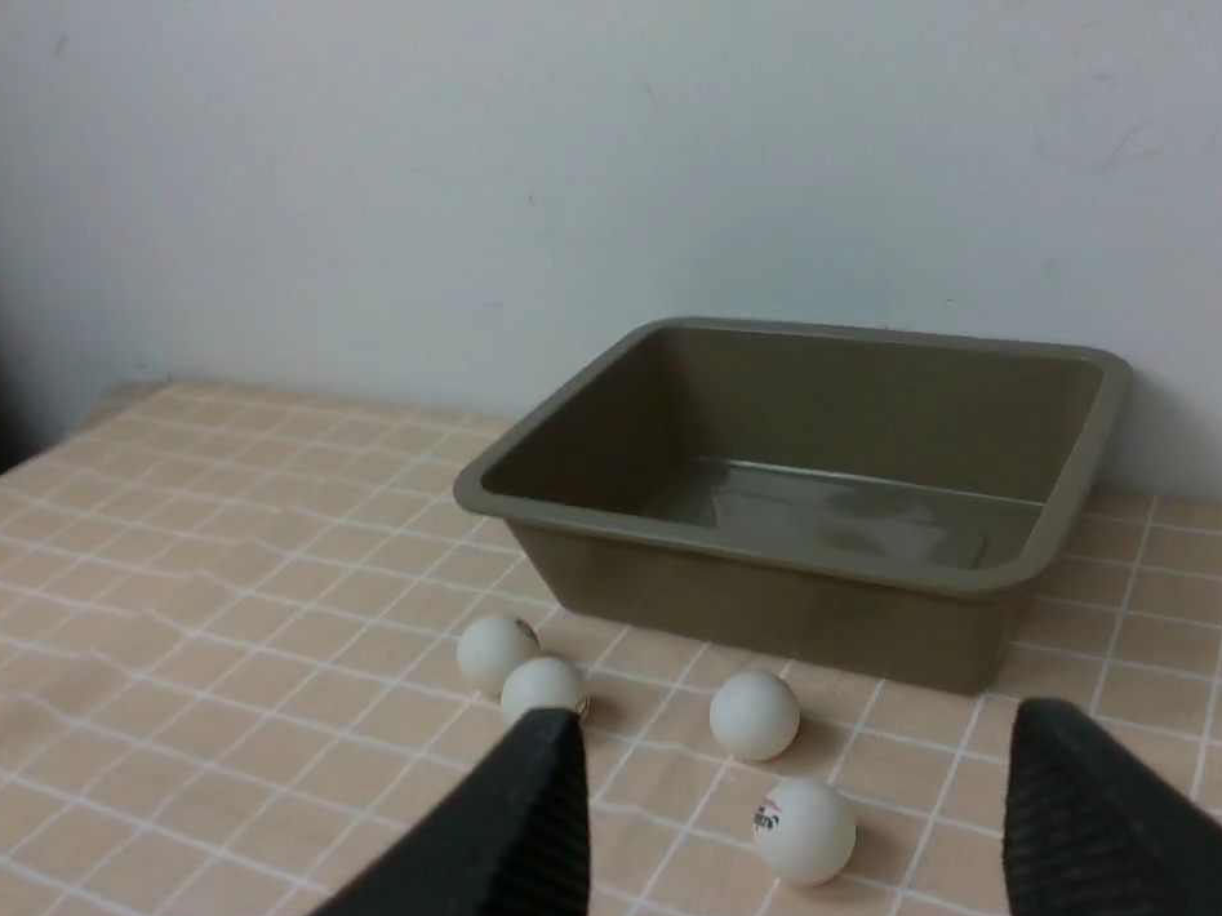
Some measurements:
Planning a pinch grasp: is the white printed table tennis ball located at (801, 821) narrower than the 8 cm finger gap?
A) No
B) Yes
B) Yes
Where along the depth axis is the white printed table tennis ball located at (801, 821), counting from the camera?
A) 26.6 cm
B) 44.5 cm
B) 44.5 cm
